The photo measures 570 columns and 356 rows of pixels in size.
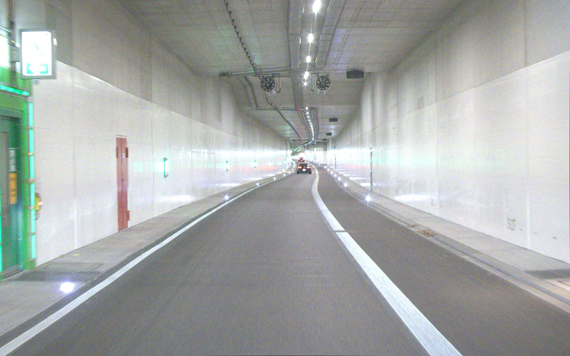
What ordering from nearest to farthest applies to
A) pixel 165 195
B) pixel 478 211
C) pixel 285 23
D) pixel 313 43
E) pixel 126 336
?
pixel 126 336, pixel 478 211, pixel 285 23, pixel 165 195, pixel 313 43

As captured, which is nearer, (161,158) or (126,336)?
(126,336)

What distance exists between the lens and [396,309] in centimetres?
1079

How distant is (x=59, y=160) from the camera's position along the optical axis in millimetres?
15159

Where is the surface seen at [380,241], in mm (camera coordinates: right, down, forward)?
(1898, 1305, 19917)

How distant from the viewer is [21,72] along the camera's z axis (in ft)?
42.7

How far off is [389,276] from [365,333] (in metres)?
4.63

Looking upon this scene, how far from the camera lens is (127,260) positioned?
15.5 m

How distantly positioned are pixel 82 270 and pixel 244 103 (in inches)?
1850

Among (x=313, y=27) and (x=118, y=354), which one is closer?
(x=118, y=354)

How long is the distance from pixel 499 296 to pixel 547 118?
5.07m

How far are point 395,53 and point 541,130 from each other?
16499 millimetres

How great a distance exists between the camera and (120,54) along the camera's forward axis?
2055cm

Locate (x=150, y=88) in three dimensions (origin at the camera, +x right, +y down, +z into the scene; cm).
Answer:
(-326, -211, 2506)

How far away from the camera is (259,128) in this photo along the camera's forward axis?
2922 inches

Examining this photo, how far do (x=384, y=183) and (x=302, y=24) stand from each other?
80.7 ft

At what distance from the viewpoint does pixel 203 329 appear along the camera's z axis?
9.49 metres

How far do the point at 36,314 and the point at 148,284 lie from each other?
9.34 feet

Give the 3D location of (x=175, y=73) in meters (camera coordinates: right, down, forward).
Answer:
(-3.18, -2.95, 30.00)

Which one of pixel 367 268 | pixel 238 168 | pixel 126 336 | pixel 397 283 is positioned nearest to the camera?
pixel 126 336

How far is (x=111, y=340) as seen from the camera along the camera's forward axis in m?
8.82

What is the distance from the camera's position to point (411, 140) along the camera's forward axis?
117ft

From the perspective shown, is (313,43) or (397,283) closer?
(397,283)
